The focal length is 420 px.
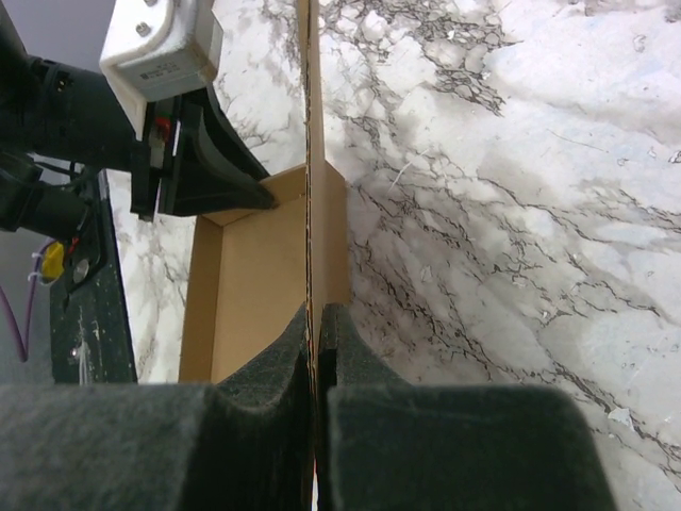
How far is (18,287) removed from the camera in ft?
1.96

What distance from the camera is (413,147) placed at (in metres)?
0.30

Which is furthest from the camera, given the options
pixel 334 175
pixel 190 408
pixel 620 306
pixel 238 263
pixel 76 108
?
pixel 238 263

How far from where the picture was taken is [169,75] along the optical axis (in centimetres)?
19.3

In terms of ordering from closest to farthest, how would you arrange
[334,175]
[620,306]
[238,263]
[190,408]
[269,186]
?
[190,408] < [620,306] < [334,175] < [269,186] < [238,263]

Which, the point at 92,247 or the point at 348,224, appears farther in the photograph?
the point at 92,247

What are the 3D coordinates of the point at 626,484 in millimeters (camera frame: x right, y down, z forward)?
(124, 100, 182)

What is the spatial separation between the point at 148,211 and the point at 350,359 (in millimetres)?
240

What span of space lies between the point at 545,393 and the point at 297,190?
0.31 metres

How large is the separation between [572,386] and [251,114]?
36.9 cm

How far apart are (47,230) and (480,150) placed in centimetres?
51.2

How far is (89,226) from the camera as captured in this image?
52.7 centimetres

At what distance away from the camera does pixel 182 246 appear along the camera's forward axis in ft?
1.37

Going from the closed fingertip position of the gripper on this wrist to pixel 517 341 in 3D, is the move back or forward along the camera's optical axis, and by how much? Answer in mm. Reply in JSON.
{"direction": "forward", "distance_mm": 75}

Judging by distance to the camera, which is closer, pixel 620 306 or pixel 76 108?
pixel 620 306

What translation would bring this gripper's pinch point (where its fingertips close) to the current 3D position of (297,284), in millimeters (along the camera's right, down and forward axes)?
(-27, 2, 162)

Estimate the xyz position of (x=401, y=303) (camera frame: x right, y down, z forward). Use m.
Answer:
(0.038, 0.030, 0.268)

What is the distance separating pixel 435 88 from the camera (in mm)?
311

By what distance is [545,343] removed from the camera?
0.22m

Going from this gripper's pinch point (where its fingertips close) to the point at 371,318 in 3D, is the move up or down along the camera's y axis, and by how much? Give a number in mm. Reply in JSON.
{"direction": "down", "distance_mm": 22}

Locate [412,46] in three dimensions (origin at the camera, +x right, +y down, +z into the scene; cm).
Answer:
(5.7, -17.1, 33.8)

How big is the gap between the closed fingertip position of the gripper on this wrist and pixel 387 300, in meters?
0.13

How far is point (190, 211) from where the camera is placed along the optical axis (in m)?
0.31

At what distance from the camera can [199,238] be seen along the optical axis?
1.153 ft

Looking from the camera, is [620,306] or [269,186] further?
[269,186]

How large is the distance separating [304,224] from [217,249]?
0.285 feet

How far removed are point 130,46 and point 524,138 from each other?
0.22 meters
